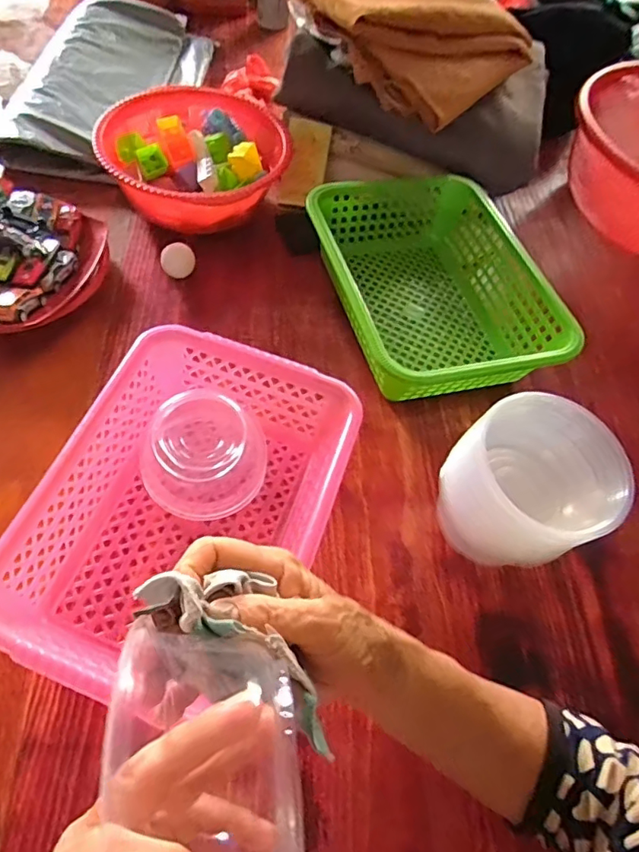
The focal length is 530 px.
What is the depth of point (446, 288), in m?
0.56
